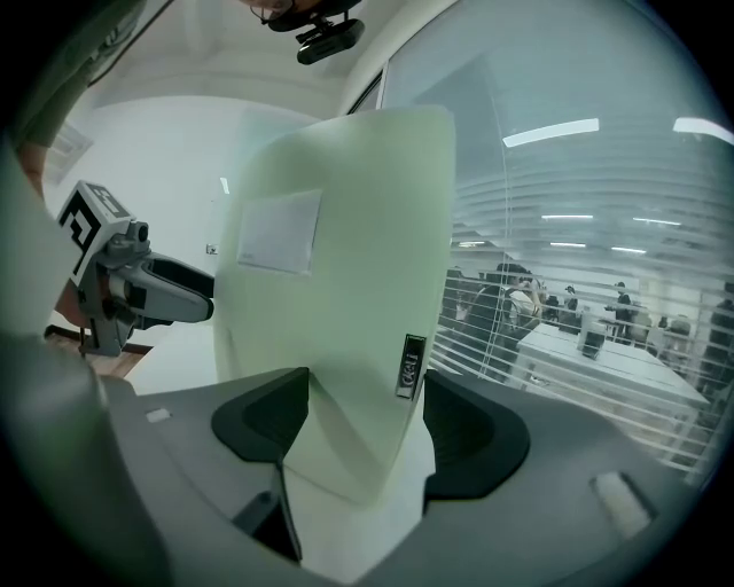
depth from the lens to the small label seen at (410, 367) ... 2.5 inches
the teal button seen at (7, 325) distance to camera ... not in this picture
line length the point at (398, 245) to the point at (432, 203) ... 0.8 inches
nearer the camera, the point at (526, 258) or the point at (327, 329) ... the point at (327, 329)
